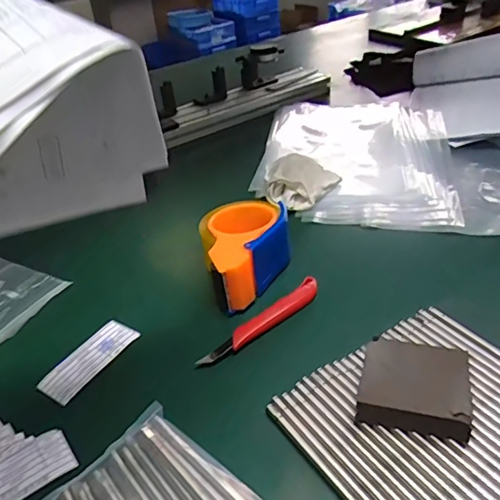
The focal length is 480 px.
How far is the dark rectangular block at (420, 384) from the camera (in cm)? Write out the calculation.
Edges: (358, 384), (472, 408)
True span parallel to the image plane ~ 9.2 cm
Span in pixels = sqrt((472 - 358)**2 + (408 - 384)**2) = 116 px
Depth = focal length * true span / span in pixels = 480 * 9.2 / 116 = 38.1 cm
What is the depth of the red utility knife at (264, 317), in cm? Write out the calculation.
Edges: (197, 367), (316, 280)
True span parallel to the image plane ~ 14.7 cm
Span in pixels = sqrt((316 - 197)**2 + (367 - 280)**2) = 147 px
Depth = focal length * true span / span in pixels = 480 * 14.7 / 147 = 48.0 cm
